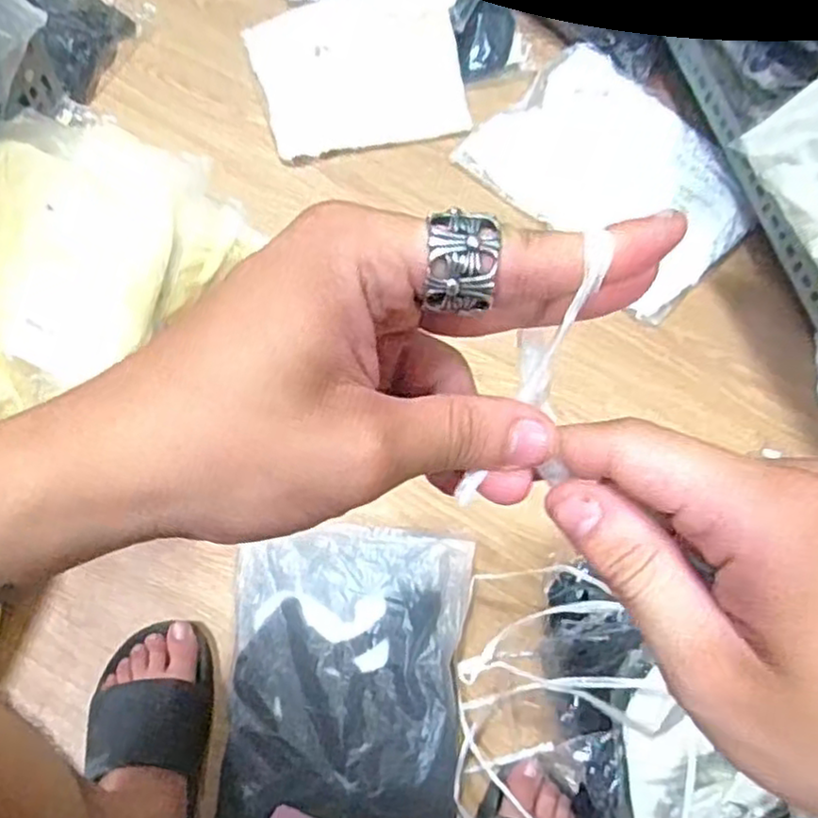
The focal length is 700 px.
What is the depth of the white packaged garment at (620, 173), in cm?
83.3
